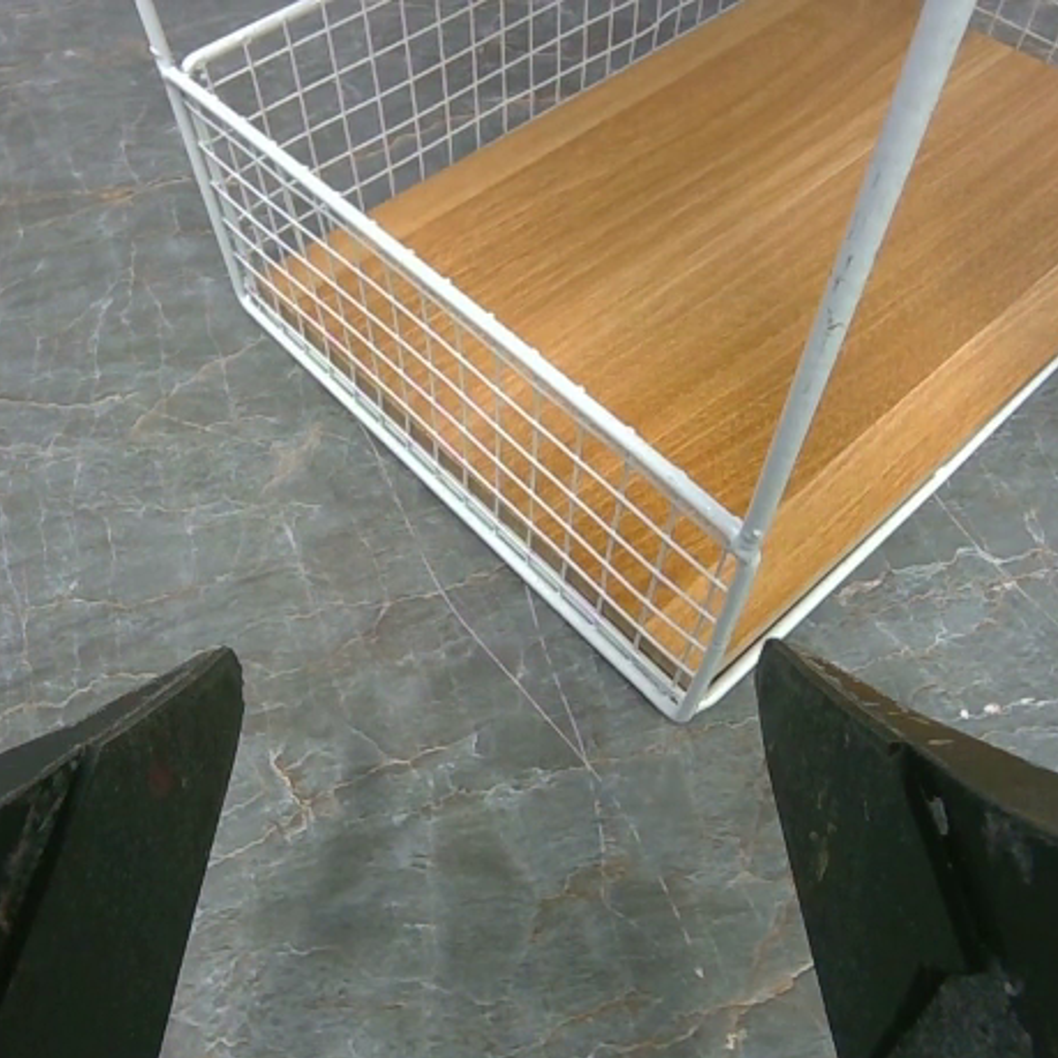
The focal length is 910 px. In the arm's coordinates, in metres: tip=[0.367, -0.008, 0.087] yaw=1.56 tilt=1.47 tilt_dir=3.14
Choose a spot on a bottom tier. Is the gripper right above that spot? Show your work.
Bottom tier: at (651, 231)
Spot straight below the gripper: (511, 813)
Error right in the picture ≈ 0.046 m
Error up in the picture ≈ 0.185 m
Picture right, in the arm's axes = (cos(yaw), sin(yaw)) = (cos(1.56), sin(1.56)) = (0.011, 1.000)
Picture up, in the arm's axes = (-sin(yaw), cos(yaw)) = (-1.000, 0.011)
Move = error right · picture right + error up · picture up = 0.046 · (0.011, 1.000) + 0.185 · (-1.000, 0.011) = (-0.184, 0.048) m
Goal = tip + move = (0.367, -0.008) + (-0.184, 0.048) = (0.183, 0.040) m
Length of the move = √((-0.184)² + 0.048²) = 0.190 m
Lined up (within 0.02 m)? 0.190 ≥ 0.02, so no
